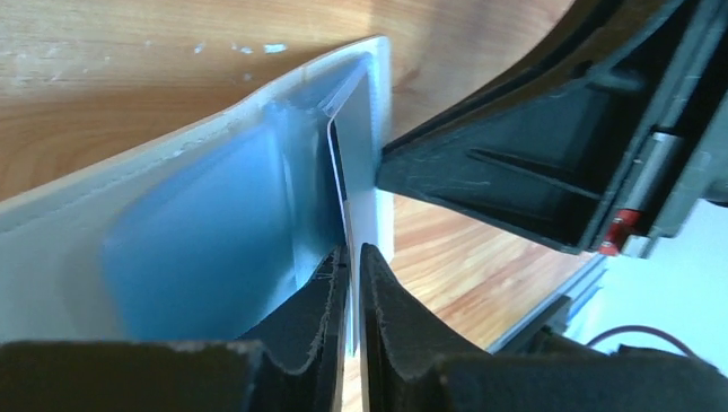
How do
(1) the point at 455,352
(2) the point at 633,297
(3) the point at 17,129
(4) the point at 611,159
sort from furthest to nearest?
(2) the point at 633,297
(4) the point at 611,159
(3) the point at 17,129
(1) the point at 455,352

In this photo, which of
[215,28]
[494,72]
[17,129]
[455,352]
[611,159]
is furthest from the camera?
[494,72]

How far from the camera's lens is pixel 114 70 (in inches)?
4.52

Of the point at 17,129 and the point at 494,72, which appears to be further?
the point at 494,72

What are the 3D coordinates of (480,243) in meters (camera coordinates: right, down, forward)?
(0.076, 0.024, 0.320)

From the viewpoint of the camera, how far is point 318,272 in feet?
0.38

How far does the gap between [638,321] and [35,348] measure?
2.612 feet

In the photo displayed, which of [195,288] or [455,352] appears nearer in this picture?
[455,352]

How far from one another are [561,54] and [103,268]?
0.17 metres

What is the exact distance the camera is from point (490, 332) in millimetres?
386

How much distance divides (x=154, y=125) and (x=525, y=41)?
0.23m

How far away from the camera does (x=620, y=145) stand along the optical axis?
161mm

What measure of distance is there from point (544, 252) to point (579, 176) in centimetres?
28.5

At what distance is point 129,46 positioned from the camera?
116mm

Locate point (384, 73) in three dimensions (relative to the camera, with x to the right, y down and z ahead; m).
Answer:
(0.008, -0.052, 0.191)

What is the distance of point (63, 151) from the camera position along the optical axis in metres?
0.11

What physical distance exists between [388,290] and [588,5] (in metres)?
0.14

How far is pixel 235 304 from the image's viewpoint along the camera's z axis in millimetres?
149

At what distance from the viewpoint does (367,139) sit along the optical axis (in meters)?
0.18

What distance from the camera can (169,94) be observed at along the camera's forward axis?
0.418 feet

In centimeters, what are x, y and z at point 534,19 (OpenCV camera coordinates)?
(10.2, -11.1, 28.9)
